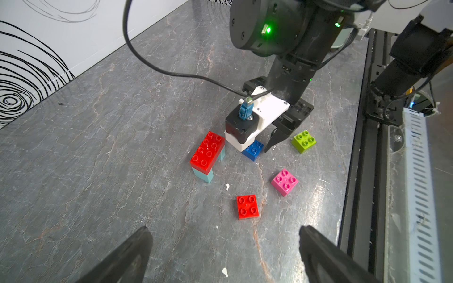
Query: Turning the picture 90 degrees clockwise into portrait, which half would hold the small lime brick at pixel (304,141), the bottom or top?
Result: bottom
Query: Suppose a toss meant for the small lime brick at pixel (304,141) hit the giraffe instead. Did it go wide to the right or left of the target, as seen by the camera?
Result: left
